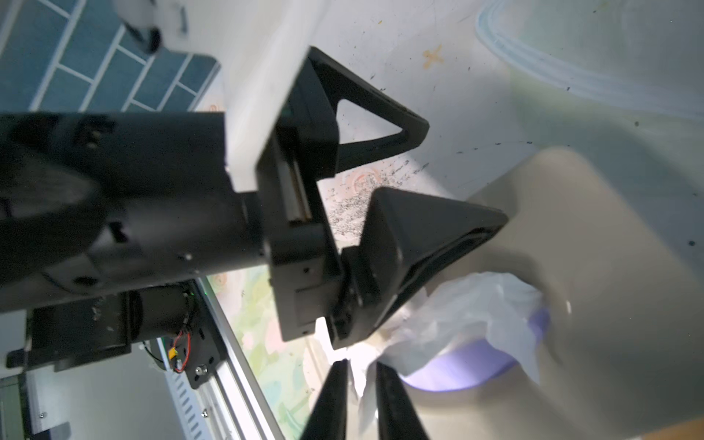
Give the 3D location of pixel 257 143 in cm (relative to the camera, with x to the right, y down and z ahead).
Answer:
(-2.3, -1.9, 5.9)

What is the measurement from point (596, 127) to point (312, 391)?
33.3 cm

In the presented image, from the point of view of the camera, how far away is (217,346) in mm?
312

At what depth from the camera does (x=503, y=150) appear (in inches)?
8.38

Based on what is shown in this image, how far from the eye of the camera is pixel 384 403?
7.1cm

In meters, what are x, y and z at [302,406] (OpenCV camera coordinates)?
(-0.055, 0.177, 0.262)

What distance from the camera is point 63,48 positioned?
1.126ft

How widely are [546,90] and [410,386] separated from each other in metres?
0.238

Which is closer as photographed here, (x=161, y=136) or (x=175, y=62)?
(x=161, y=136)

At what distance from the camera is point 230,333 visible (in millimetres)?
318

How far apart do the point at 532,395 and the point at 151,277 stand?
0.526 feet

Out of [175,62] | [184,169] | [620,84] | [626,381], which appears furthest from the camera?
[175,62]

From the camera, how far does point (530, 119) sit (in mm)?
207

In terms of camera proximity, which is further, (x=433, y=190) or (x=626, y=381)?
(x=433, y=190)

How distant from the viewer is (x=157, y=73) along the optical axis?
41.6cm

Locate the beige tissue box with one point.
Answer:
(609, 266)

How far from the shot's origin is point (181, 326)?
1.079 ft

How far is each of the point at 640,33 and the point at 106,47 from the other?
24.26 inches
